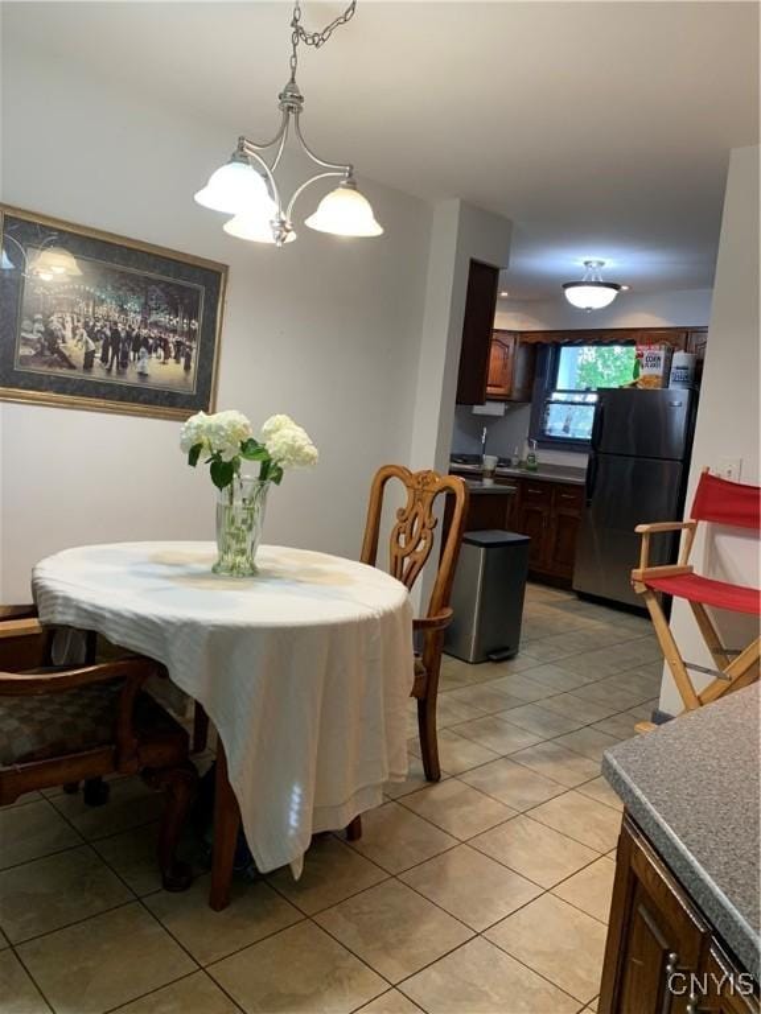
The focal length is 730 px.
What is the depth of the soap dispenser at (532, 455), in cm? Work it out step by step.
Edge pixels: (531, 439), (531, 471)
Real size ≈ 29.3 cm
Size in the image = 471 - 439 = 32 px
Distance from the camera = focal length · real size / size in the image = 730 · 29.3 / 32 = 668.4 cm
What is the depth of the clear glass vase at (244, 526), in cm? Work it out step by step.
Edge pixels: (246, 475), (229, 576)
Real size ≈ 28.8 cm
Size in the image = √((246 - 229)² + (576 - 475)²) = 102 px
Distance from the camera = focal length · real size / size in the image = 730 · 28.8 / 102 = 206.1 cm
